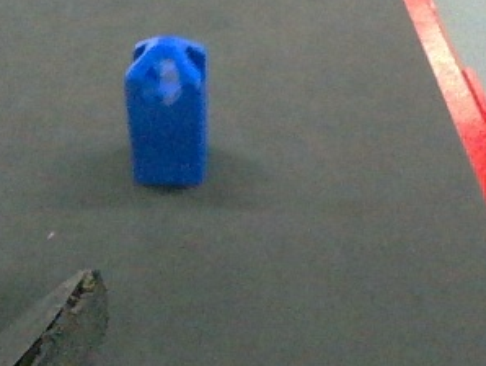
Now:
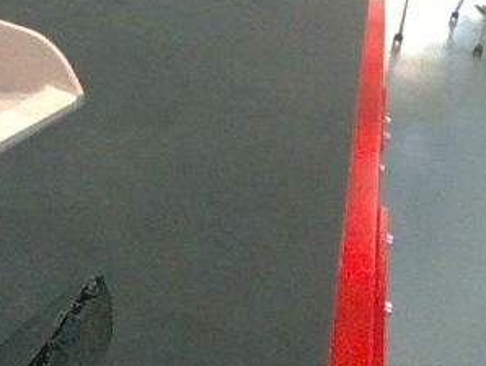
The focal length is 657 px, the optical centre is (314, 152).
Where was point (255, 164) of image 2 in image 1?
[329, 49]
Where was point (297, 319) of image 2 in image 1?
[444, 183]
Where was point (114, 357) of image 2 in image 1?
[298, 249]
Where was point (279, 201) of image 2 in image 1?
[371, 80]
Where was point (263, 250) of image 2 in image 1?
[380, 128]
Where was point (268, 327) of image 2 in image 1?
[422, 196]
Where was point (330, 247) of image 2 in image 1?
[439, 114]
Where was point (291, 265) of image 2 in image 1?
[413, 136]
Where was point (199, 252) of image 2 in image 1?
[323, 140]
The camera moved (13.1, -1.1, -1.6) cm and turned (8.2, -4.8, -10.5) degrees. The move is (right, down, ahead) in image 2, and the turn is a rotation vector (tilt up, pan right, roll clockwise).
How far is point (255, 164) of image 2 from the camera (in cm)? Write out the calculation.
Same point in image 1: (329, 49)
Lens distortion: small
With the camera's turn undone = (329, 49) rotated by (-8.2, 4.8, 10.5) degrees = (393, 152)
Parallax in x = 393 - 255 = 138 px
Pixels from centre = 393 - 314 = 79 px
Depth = (focal length * move right - pixels from centre * move ahead) / parallax = (657 * 13.1 - 79 * (-1.6)) / 138 = (8606.7 - (-126.4)) / 138 = 8733.1 / 138 = 63.3 cm
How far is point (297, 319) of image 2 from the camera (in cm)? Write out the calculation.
Same point in image 1: (444, 183)
Lens distortion: small
With the camera's turn undone = (444, 183) rotated by (-8.2, 4.8, 10.5) degrees = (488, 309)
Parallax in x = 488 - 297 = 191 px
Pixels from centre = 488 - 314 = 174 px
Depth = (focal length * move right - pixels from centre * move ahead) / parallax = (657 * 13.1 - 174 * (-1.6)) / 191 = (8606.7 - (-278.4)) / 191 = 8885.1 / 191 = 46.5 cm
